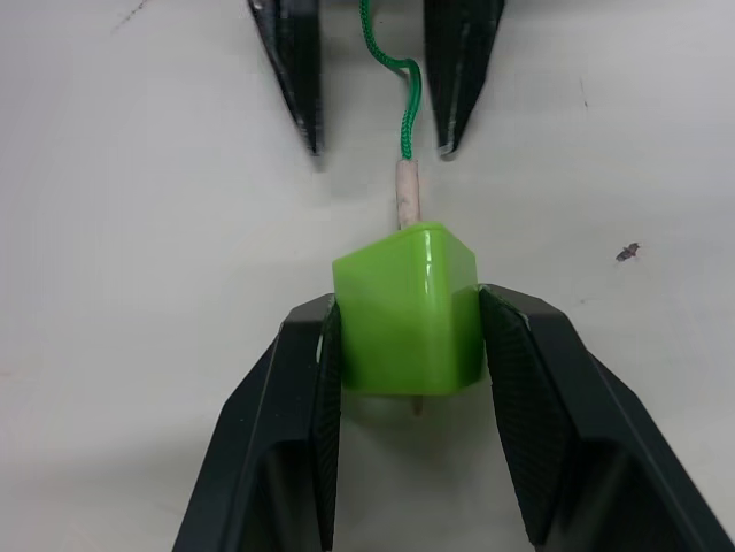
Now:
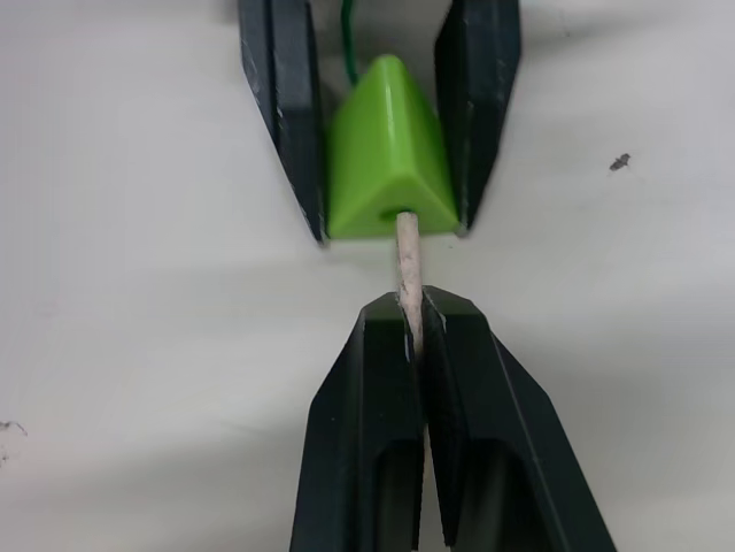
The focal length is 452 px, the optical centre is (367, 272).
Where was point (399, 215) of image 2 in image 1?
moved
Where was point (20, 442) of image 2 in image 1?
out of view
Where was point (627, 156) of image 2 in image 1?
[636, 246]
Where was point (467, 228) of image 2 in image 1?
moved
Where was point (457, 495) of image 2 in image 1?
on the gripper
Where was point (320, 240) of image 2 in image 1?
moved
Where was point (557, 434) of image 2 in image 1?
on the gripper
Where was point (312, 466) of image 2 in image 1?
on the gripper
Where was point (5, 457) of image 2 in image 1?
out of view
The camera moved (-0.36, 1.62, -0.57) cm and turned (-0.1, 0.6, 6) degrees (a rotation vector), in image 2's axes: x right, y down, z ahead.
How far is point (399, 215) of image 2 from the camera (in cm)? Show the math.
Match in image 1: it moved, so can't triangulate
Depth ≈ 10.0 cm
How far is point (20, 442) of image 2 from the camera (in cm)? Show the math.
Match in image 1: out of view, so can't triangulate
Depth ≈ 9.4 cm
